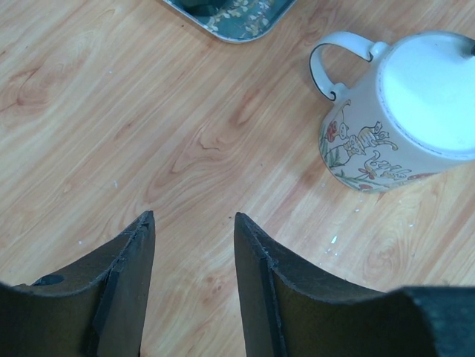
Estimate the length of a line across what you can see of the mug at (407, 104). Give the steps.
Actual size ~ 11.1 cm
Opposite edges: (407, 37), (408, 183)
Size in the image = sqrt((408 - 407)**2 + (183 - 37)**2) = 146 px
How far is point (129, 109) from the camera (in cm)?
33.6
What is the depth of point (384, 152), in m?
0.242
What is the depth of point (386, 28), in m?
0.364
